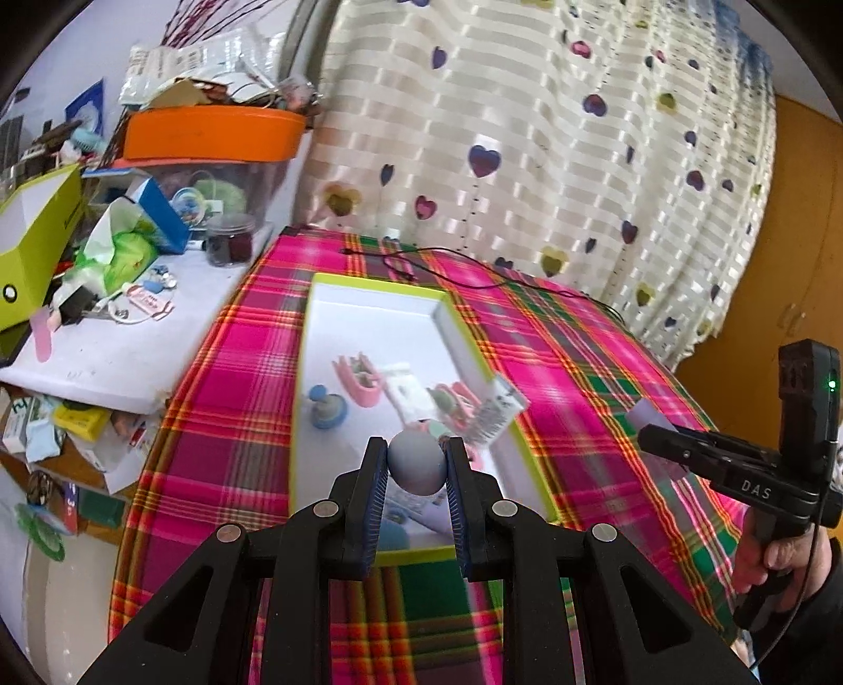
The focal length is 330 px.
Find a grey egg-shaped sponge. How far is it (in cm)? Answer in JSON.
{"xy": [417, 465], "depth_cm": 10.4}
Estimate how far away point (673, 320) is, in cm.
86.9
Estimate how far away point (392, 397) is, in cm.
25.0
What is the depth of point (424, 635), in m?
0.12
